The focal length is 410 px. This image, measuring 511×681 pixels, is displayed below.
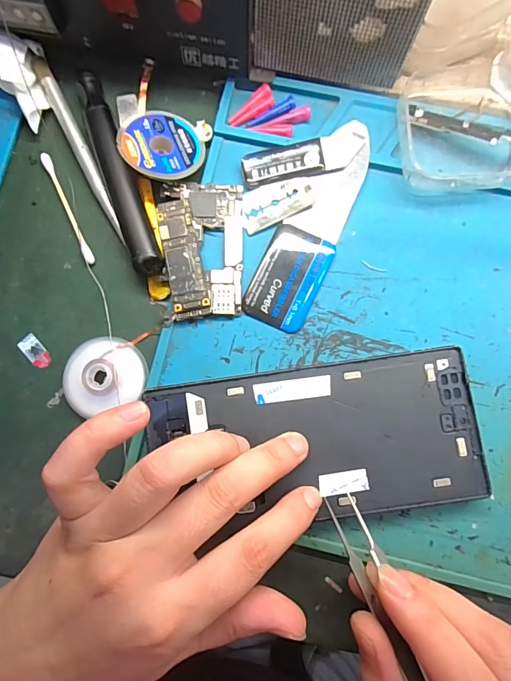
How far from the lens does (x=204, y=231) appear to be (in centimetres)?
22.9

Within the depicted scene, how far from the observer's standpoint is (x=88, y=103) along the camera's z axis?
240mm

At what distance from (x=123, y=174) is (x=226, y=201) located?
0.186ft

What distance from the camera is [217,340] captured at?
220 mm

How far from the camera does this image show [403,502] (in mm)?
192

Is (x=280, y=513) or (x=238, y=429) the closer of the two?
(x=280, y=513)

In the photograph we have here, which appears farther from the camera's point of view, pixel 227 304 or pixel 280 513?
pixel 227 304

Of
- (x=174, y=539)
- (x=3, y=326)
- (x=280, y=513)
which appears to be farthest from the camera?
(x=3, y=326)

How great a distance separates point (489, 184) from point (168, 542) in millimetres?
243

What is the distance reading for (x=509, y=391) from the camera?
215 millimetres

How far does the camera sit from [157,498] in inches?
5.71

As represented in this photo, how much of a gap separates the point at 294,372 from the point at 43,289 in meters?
0.146

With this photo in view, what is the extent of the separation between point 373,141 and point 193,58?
0.108 meters

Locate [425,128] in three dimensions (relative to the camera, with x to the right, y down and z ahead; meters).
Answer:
(0.092, -0.113, 0.239)

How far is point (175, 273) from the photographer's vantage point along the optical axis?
21.9 centimetres

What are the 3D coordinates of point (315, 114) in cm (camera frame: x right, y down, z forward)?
(3.3, -12.7, 24.9)

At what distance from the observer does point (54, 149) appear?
9.61 inches

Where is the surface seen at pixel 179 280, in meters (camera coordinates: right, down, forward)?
(-0.040, -0.030, 0.219)

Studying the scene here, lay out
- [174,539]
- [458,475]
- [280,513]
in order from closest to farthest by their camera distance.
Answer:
[174,539] → [280,513] → [458,475]

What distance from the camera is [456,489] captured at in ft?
0.638

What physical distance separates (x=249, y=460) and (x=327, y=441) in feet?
0.158

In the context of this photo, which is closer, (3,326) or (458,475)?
(458,475)

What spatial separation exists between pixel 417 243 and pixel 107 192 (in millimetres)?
172
